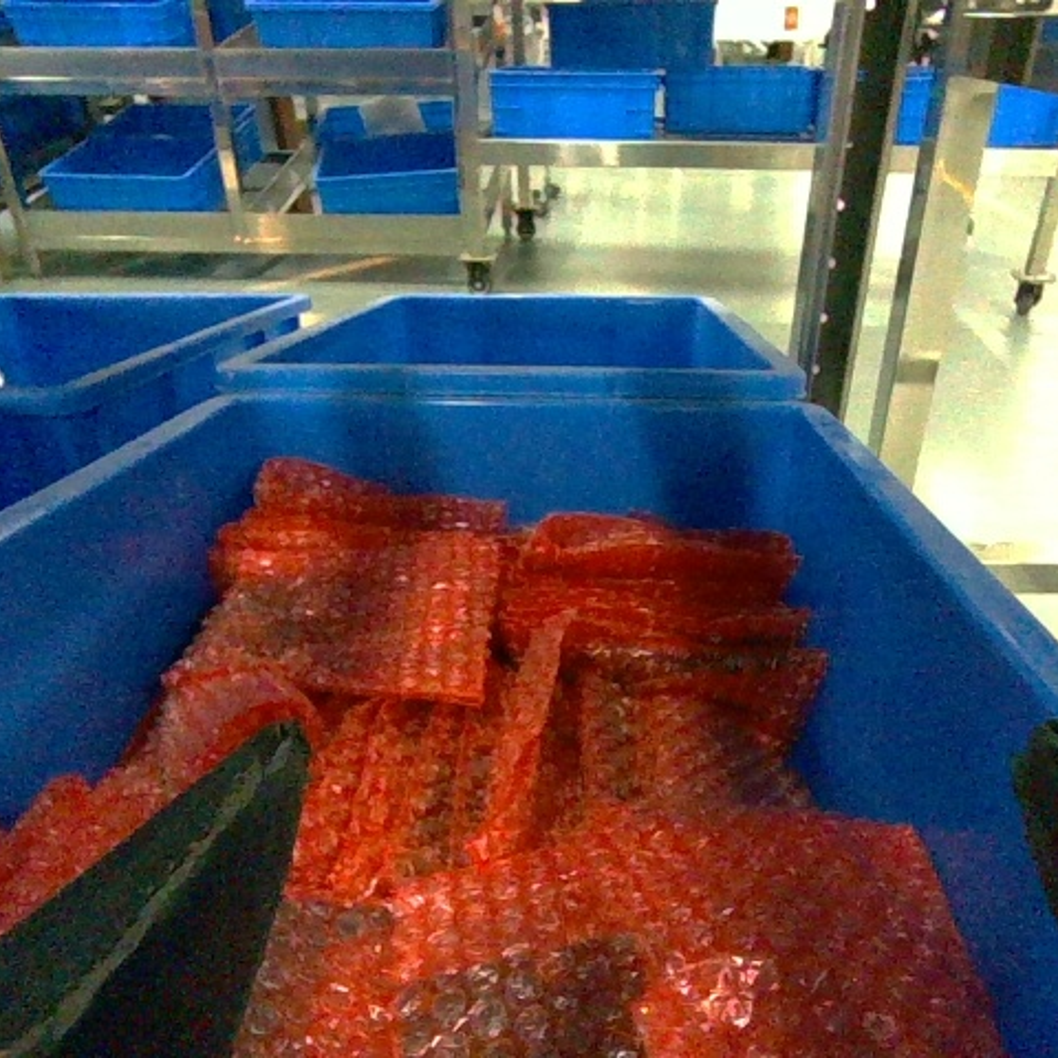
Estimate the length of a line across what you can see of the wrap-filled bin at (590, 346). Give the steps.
Actual span ≈ 35.2 cm
Edge pixels: (270, 342), (775, 349)
Apparent span = √((775 − 270)² + (349 − 342)²) = 505 px
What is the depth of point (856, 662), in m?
0.361
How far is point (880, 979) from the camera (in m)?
0.221
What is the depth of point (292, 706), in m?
0.317
